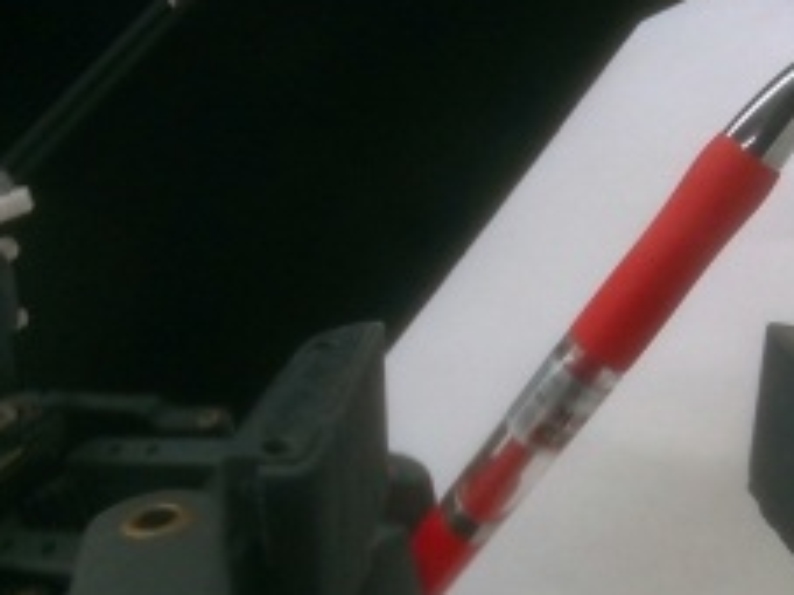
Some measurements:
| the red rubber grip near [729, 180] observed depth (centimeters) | 10.8 |
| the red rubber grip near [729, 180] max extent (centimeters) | 3.8 |
